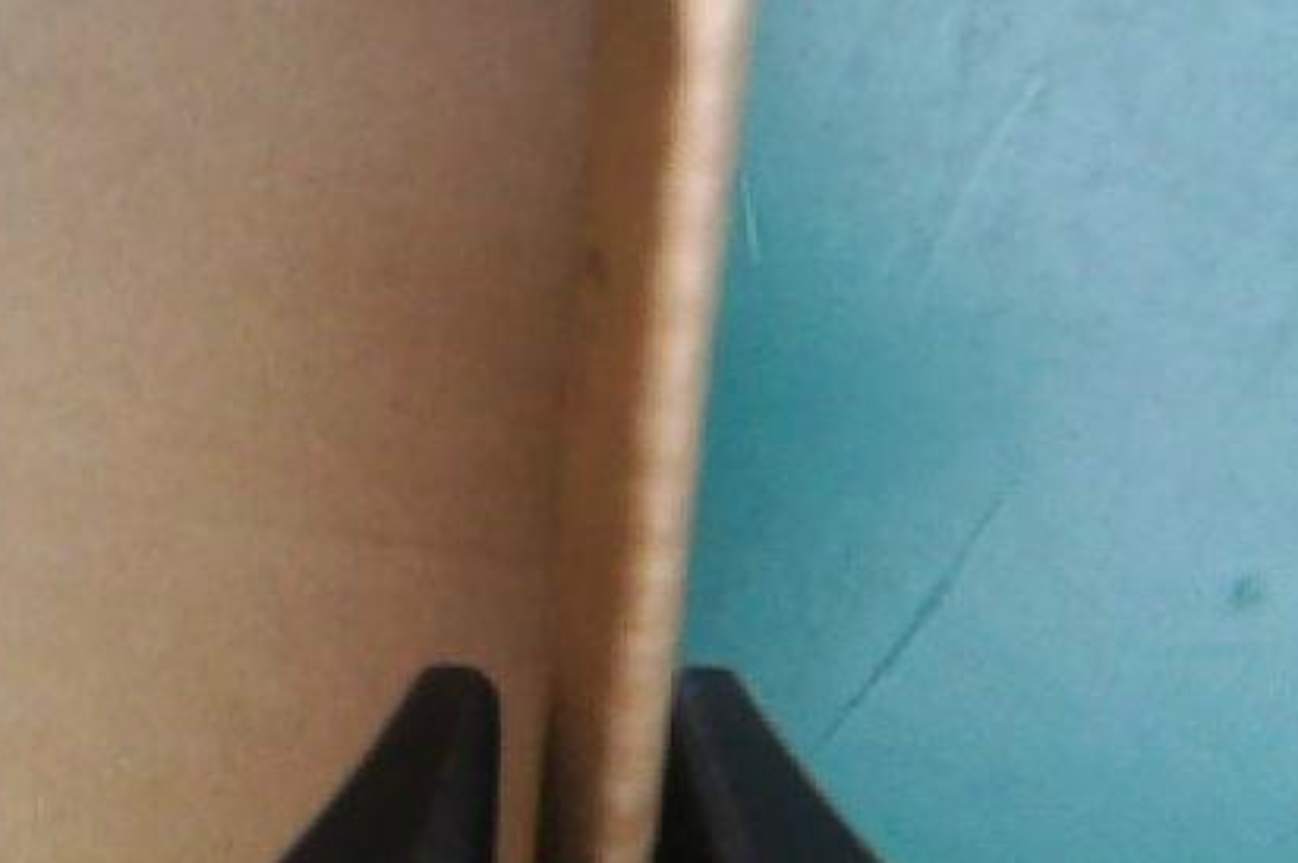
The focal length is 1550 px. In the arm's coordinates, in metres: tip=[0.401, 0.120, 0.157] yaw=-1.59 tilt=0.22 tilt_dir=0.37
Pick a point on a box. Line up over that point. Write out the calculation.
Box: at (29, 316)
Spot straight below the gripper: (613, 548)
Offset right in the image ≈ -0.069 m
Offset up in the image ≈ 0.027 m
Image right, in the arm's axes = (cos(yaw), sin(yaw)) = (cos(-1.59), sin(-1.59)) = (-0.019, -1.000)
Image up, in the arm's axes = (-sin(yaw), cos(yaw)) = (1.000, -0.019)
Move = offset right * image right + offset up * image up = -0.069 * (-0.019, -1.000) + 0.027 * (1.000, -0.019) = (0.028, 0.068) m
New position = tip + move = (0.401, 0.120) + (0.028, 0.068) = (0.429, 0.188) m
Length of the move = sqrt(0.028^2 + 0.068^2) = 0.074 m
Lined up already (within 0.02 m)? 0.074 >= 0.02, so no
